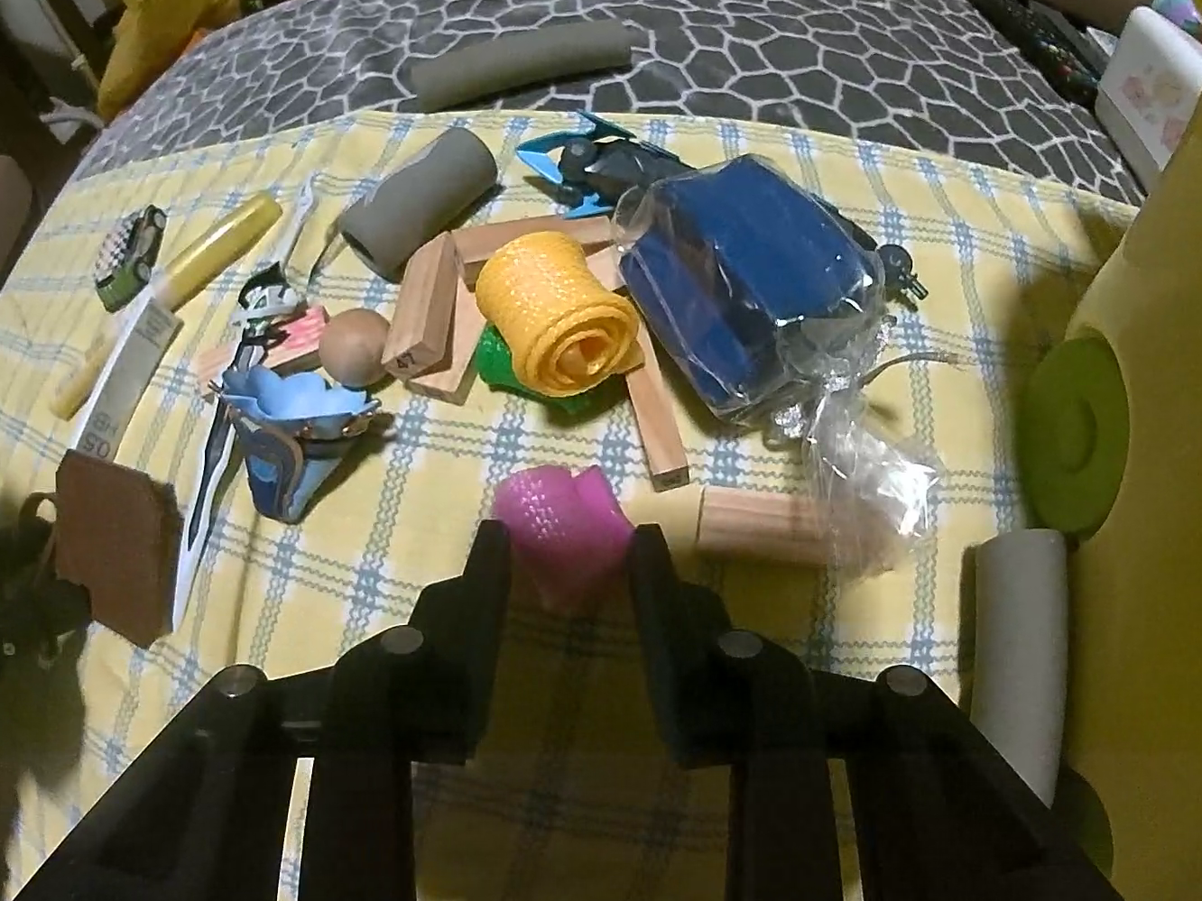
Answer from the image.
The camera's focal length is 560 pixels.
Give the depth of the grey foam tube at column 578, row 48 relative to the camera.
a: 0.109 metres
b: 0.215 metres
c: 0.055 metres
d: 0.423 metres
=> b
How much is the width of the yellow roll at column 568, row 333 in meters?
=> 0.024 metres
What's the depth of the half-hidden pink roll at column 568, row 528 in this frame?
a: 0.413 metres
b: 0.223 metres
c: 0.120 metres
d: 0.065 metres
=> c
